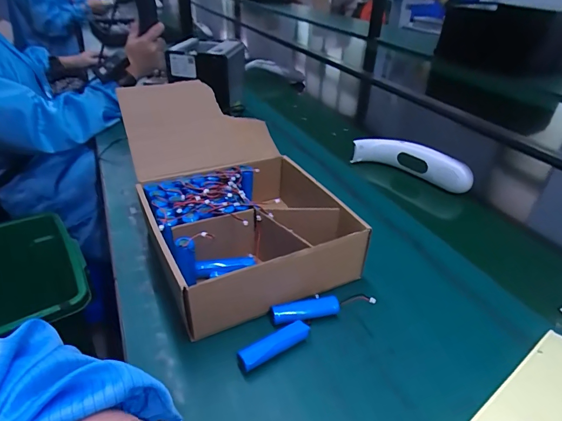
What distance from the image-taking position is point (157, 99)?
48.1 cm

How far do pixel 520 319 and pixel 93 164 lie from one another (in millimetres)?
912

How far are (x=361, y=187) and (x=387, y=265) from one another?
0.23 meters

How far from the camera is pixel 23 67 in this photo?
0.88 metres

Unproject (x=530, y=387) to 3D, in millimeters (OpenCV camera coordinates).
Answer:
(213, 152, 324)

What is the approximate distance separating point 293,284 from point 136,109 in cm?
31.4

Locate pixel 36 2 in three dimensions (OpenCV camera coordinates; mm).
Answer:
(-1157, -983, 1793)

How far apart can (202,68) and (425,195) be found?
1.626 ft

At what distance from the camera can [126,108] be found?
0.49 meters

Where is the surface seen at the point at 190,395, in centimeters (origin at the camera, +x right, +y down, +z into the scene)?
(-7.4, 15.1, 30.9)

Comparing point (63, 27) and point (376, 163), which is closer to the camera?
point (376, 163)

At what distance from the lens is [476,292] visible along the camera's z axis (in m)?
0.42

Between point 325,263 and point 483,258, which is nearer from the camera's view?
point 325,263

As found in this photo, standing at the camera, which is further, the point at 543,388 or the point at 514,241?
the point at 514,241

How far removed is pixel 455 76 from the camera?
60.14 inches

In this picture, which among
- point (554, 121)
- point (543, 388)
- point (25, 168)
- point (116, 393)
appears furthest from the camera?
point (554, 121)

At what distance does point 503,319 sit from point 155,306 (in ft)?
1.17

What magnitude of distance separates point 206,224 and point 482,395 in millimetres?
299

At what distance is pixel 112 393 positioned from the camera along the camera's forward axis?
220 millimetres

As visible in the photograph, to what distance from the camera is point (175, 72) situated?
0.76 metres

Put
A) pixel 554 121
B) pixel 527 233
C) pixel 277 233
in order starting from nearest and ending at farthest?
pixel 277 233 → pixel 527 233 → pixel 554 121

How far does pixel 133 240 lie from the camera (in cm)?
47.1

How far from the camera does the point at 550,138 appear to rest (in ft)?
4.97
